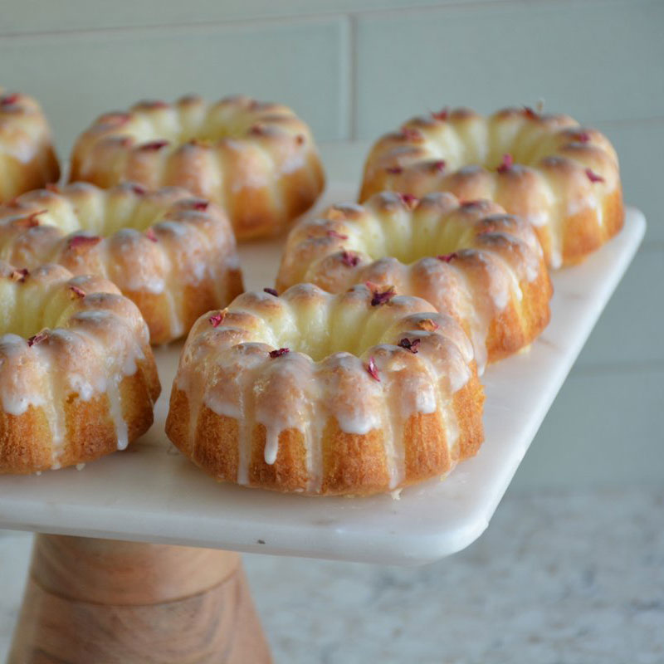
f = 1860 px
Prompt: Is the golden brown cake crust at pixel [328, 396] more distant from the camera than 90 cm?
Response: no

Prompt: the depth at point [326, 329]? Measure in centimeters.
Response: Its depth is about 63.2 cm.

Prompt: Please report the distance between the lens and point [138, 411]. Measure in centimeters.
Response: The camera is 61.8 cm from point [138, 411].

Prompt: From the camera's point of view, is point [63, 568] more than 32 cm away?
Response: yes

